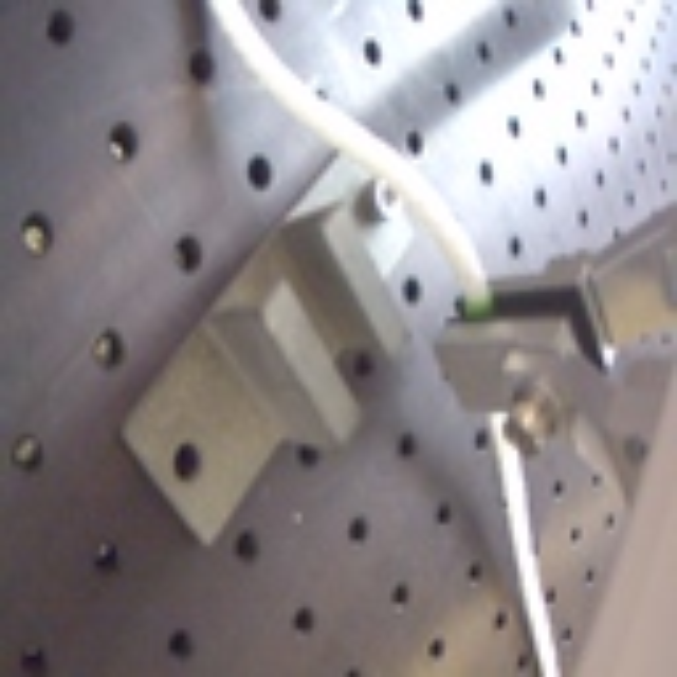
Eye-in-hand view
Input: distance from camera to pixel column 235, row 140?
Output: Estimated at 13.1 centimetres.
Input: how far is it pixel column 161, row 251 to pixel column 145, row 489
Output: 4.1 centimetres
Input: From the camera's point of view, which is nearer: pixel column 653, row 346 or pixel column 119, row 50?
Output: That's pixel column 119, row 50.
